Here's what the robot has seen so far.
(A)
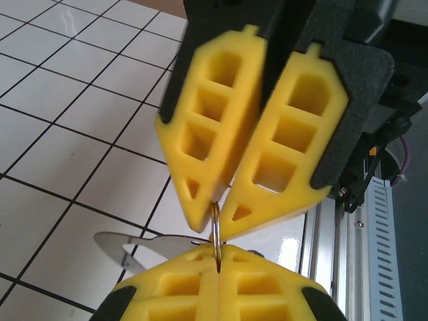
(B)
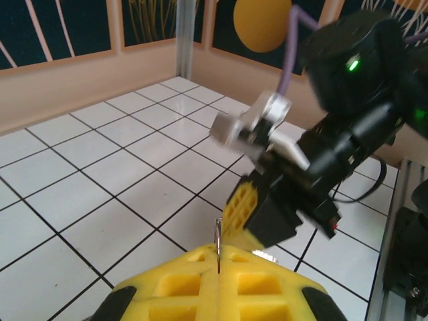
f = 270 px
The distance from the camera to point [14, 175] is 458 mm.
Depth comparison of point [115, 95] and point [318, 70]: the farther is point [115, 95].
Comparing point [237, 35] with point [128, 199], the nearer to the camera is point [128, 199].
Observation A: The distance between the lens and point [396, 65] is 92 mm.
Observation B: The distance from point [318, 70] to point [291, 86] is 582 mm.
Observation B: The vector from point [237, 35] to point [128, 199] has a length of 597 mm.
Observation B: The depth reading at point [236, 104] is 783 mm.
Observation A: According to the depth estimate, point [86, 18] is 562 mm from the camera.
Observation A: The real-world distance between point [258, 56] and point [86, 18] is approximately 626 mm.
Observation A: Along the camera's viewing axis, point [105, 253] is 307 mm out.
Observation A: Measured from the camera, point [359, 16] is 71 mm away.
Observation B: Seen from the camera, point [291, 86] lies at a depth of 752 mm.
